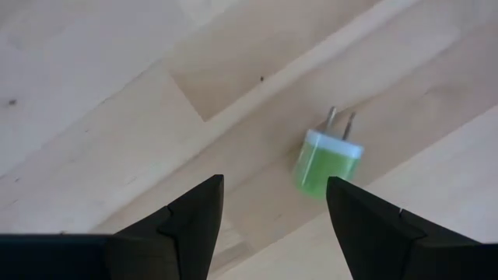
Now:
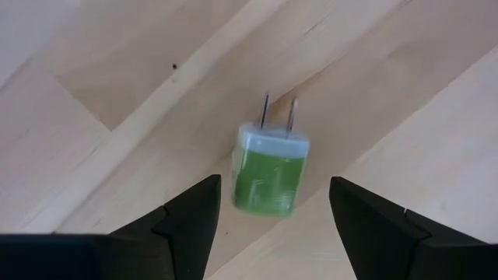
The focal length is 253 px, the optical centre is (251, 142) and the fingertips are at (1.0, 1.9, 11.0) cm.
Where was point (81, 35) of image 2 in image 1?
[197, 47]
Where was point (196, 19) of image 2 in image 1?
[284, 46]
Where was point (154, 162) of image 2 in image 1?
[233, 150]
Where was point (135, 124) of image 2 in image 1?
[224, 119]
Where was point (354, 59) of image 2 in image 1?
[402, 89]
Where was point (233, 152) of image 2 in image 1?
[302, 148]
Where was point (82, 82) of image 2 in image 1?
[191, 81]
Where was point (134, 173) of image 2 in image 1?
[216, 156]
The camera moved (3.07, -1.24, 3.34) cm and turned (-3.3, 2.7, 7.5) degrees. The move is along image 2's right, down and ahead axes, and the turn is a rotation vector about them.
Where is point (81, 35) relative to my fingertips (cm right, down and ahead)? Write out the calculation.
Same point in image 1: (197, 47)
Lens distortion: small
Corrected for the turn = (197, 47) rotated by (3.3, -2.7, -7.5) degrees = (170, 38)
Parallax in x = 170 - 81 = 89 px
Pixels from centre = 170 - 251 = -81 px
Depth = (focal length * move right - pixels from centre * move ahead) / parallax = (253 * 3.07 - (-81) * 3.34) / 89 = (776.71 - (-270.54)) / 89 = 1047.25 / 89 = 11.8 cm
Right of the camera ≈ -8.1 cm
Down from the camera ≈ -5.1 cm
From the fingertips = (right, down, depth) - fingertips = (-8.1, -5.1, 11.8) - (1.0, 1.9, 11.0) = (-9.1, -7.0, 0.8) cm
Between the fingers? no
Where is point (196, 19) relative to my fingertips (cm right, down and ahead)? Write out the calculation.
Same point in image 1: (284, 46)
Lens distortion: small
Corrected for the turn = (284, 46) rotated by (3.3, -2.7, -7.5) degrees = (259, 27)
Parallax in x = 259 - 196 = 63 px
Pixels from centre = 259 - 251 = 8 px
Depth = (focal length * move right - pixels from centre * move ahead) / parallax = (253 * 3.07 - 8 * 3.34) / 63 = (776.71 - 26.72) / 63 = 749.99 / 63 = 11.9 cm
Right of the camera = (x - centre x) * depth / focal length = (196 - 251) * 11.9 / 253 = -2.6 cm
Down from the camera = (y - centre y) * depth / focal length = (19 - 142) * 11.9 / 253 = -5.8 cm
From the fingertips = (right, down, depth) - fingertips = (-2.6, -5.8, 11.9) - (1.0, 1.9, 11.0) = (-3.6, -7.7, 0.9) cm
Between the fingers? no
